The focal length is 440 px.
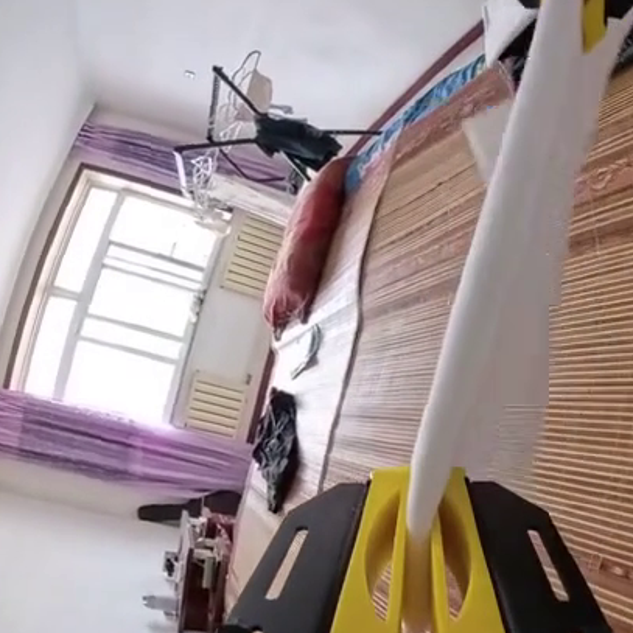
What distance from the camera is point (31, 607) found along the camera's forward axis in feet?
7.910

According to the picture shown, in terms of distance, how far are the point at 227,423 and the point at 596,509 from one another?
16.697 feet

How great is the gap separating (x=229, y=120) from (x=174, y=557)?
12.690 ft

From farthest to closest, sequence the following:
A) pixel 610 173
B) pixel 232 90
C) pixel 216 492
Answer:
pixel 216 492 > pixel 232 90 > pixel 610 173

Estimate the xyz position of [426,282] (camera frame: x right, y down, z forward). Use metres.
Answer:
(0.297, -0.102, 1.213)

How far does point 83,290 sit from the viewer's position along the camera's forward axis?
17.212 feet

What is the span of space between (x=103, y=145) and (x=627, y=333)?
19.679 feet

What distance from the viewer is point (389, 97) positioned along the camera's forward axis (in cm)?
430.1

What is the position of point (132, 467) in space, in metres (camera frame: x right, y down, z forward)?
(-2.180, 1.577, 4.750)

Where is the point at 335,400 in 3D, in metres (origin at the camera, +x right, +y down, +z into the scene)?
(0.064, 0.297, 1.578)

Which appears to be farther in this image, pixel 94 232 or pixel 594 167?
pixel 94 232

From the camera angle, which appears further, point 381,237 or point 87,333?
point 87,333

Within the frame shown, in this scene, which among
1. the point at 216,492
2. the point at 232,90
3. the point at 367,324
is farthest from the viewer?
the point at 216,492

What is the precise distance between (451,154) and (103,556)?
4.230 m

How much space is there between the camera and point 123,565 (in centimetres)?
347.1

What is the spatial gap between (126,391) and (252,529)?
3.652 m

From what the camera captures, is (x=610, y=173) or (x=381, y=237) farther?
(x=381, y=237)

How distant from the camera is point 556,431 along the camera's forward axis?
0.629 metres

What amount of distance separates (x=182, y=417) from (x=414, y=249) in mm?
4502

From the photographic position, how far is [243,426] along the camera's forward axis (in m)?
5.301

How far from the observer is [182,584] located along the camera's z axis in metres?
2.663

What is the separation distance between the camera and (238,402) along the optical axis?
5343mm

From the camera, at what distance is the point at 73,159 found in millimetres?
5185
